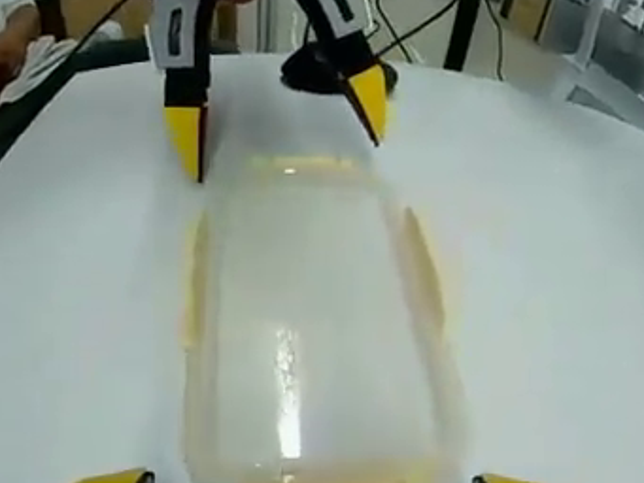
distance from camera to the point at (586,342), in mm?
Around 183 millimeters.
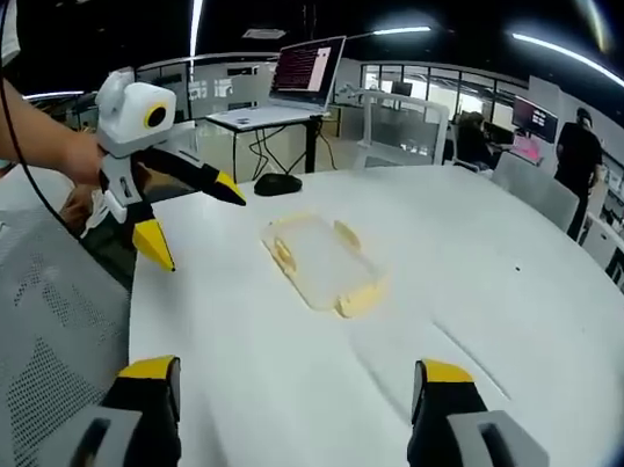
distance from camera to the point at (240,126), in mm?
Around 500 millimeters.
